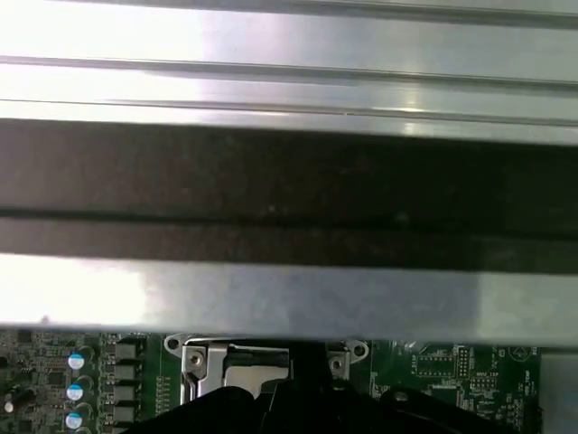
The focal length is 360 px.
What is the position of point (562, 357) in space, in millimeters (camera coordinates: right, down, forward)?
(155, 77, 200)

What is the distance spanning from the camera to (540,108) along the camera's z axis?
0.702 ft

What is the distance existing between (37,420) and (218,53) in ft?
0.708

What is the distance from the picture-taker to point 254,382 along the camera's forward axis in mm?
173

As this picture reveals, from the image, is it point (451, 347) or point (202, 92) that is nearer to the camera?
point (451, 347)

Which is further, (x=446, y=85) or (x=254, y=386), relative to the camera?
(x=446, y=85)

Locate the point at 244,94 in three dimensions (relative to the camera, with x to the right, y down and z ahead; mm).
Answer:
(-25, -74, 209)

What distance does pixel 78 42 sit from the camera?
0.664 feet

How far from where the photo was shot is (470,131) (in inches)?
8.44

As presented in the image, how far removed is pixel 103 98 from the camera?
0.679 ft

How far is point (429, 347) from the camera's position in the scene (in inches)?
7.22

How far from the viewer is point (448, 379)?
0.184 meters

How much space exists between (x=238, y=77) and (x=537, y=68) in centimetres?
17.8

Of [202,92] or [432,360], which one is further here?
[202,92]

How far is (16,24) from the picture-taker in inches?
7.92

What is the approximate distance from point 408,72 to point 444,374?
168 millimetres

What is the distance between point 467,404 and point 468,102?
16.9cm
